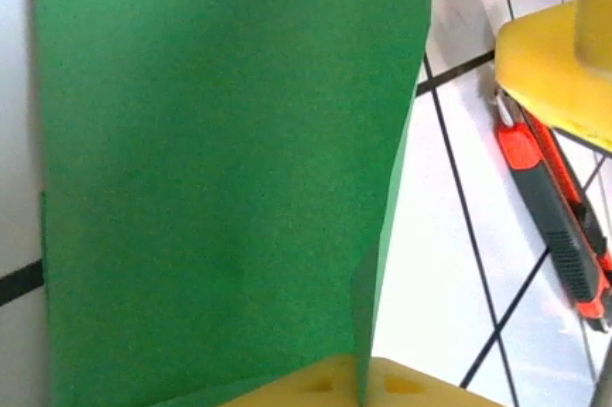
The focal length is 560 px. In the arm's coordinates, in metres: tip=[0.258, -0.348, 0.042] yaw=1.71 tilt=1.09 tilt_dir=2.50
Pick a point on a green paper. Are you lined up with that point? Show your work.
Green paper: pixel (229, 67)
Spot straight below the gripper: (230, 373)
Error right in the image ≈ -0.005 m
Error up in the image ≈ 0.063 m
Image right, in the arm's axes = (cos(yaw), sin(yaw)) = (cos(1.71), sin(1.71)) = (-0.139, 0.990)
Image up, in the arm's axes = (-sin(yaw), cos(yaw)) = (-0.990, -0.139)
Move = error right × image right + error up × image up = -0.005 × (-0.139, 0.990) + 0.063 × (-0.990, -0.139) = (-0.062, -0.014) m
New position = tip + move = (0.258, -0.348) + (-0.062, -0.014) = (0.196, -0.362) m
Distance to move = √((-0.062)² + (-0.014)²) = 0.064 m
Lined up (within 0.02 m)? 0.064 ≥ 0.02, so no
